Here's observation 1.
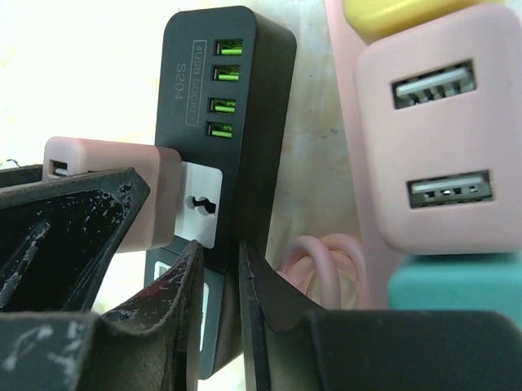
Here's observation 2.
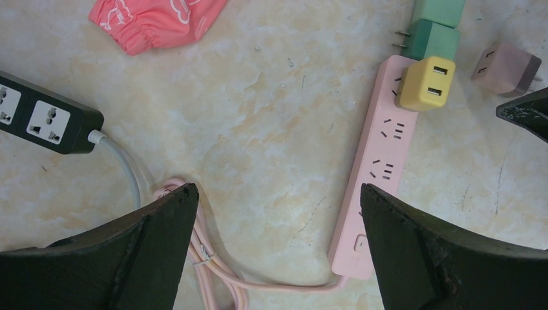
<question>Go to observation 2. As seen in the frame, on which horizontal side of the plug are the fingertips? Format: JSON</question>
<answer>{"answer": "left"}</answer>
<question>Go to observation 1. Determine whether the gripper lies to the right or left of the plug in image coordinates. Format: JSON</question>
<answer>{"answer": "left"}</answer>
